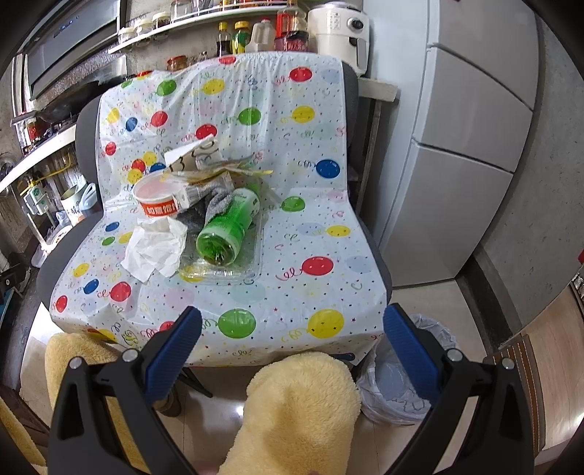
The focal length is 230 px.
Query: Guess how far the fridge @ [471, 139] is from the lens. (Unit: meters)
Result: 0.412 m
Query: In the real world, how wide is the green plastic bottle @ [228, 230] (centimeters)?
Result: 5.6 cm
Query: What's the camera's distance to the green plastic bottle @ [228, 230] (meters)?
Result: 0.323 m
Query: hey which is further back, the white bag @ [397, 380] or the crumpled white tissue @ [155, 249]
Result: the white bag
